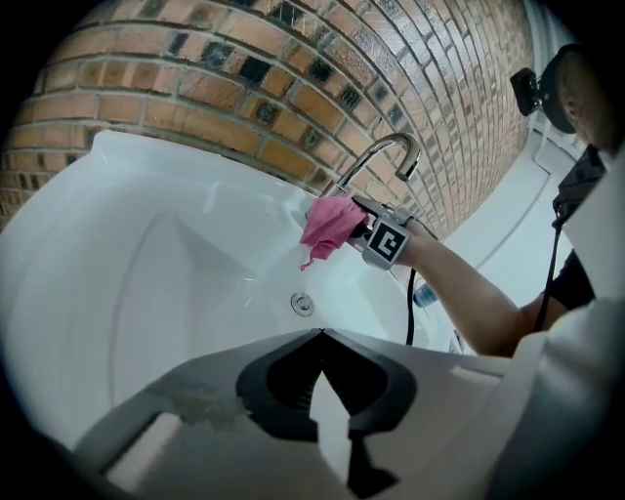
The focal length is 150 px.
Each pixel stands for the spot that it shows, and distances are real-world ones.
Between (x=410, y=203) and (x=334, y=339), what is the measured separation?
63.8cm

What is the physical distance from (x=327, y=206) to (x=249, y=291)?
228mm

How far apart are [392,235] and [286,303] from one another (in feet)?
0.804

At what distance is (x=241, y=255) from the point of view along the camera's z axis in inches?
9.85

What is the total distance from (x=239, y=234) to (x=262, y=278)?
0.095 meters

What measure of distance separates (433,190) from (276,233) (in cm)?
66.0

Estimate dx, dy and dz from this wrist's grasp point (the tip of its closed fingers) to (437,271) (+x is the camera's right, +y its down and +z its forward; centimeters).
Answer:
(16.5, -2.6, 6.2)

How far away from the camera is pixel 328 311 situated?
363mm

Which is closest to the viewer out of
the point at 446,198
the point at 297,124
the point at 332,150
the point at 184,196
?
the point at 184,196

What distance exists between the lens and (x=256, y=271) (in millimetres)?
270

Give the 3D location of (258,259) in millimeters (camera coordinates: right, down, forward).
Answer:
(-109, 13, 272)

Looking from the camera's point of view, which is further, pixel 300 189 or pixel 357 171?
pixel 300 189

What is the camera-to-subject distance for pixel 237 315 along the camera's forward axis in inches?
9.33

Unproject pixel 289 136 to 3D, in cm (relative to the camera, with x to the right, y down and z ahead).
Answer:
(-5.2, -23.6, 25.2)

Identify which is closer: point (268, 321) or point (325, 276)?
point (268, 321)

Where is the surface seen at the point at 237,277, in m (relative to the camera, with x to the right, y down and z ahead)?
(-0.139, 0.046, 0.246)

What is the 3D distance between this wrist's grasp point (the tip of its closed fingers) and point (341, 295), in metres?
0.304

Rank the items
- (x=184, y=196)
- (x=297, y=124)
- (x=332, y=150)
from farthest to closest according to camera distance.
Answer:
(x=332, y=150) > (x=297, y=124) > (x=184, y=196)

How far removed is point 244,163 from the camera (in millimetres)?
263

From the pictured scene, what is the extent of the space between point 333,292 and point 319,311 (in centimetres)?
6.5

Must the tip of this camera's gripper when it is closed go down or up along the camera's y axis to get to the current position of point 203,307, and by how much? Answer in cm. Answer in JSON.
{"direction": "down", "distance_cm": 3.8}

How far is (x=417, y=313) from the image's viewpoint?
407mm

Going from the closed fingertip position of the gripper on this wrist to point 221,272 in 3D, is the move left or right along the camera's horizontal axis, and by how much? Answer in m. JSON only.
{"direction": "left", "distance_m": 0.169}

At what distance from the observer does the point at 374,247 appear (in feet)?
0.726

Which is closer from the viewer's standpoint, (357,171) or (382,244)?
(382,244)

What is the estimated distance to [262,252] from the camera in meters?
0.277

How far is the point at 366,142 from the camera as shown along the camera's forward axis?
1.003 ft
